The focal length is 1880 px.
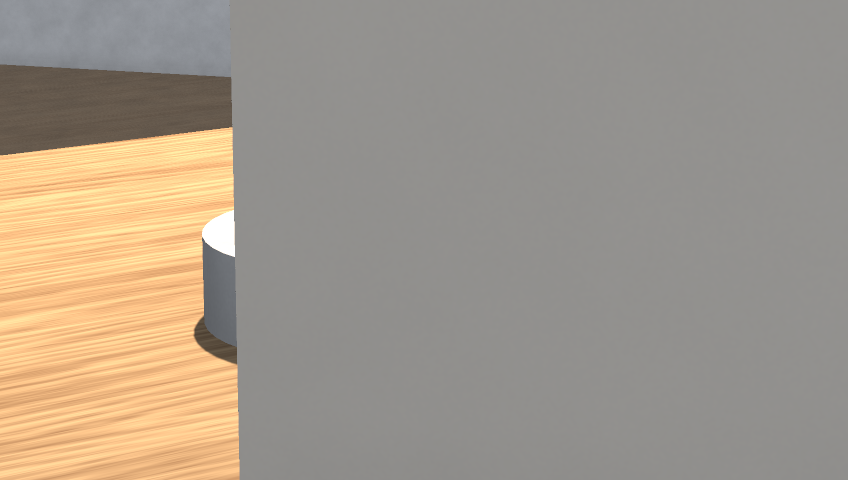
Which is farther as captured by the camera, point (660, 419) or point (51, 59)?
point (51, 59)

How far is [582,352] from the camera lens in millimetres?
230

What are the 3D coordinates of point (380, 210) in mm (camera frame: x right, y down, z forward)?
(-5, -4, 232)

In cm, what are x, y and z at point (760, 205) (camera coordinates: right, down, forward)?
(3.9, -0.4, 21.9)

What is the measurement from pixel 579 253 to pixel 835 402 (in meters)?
0.035

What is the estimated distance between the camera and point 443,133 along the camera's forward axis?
0.744ft

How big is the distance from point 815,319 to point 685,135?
2.7 centimetres

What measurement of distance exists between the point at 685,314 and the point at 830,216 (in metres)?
0.021

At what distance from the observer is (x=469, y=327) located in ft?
0.764

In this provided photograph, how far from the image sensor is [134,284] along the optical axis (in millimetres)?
417

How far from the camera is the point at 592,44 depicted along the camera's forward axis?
0.219 m

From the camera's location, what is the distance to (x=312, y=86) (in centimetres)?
22.9

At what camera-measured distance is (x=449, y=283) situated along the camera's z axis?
232mm

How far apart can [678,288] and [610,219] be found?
0.038 feet

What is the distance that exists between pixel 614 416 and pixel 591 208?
0.027 metres

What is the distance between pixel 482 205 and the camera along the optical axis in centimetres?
22.8

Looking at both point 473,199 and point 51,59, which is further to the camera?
point 51,59

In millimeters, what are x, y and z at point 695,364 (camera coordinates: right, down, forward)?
(33, 15, 226)

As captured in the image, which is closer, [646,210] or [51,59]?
[646,210]

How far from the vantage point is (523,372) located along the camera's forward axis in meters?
0.233
